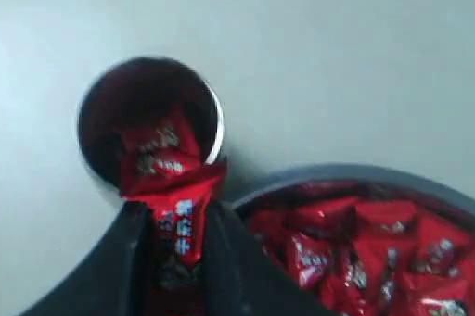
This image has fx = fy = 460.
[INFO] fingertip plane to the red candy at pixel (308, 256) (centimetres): 9.1
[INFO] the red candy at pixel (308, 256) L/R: right
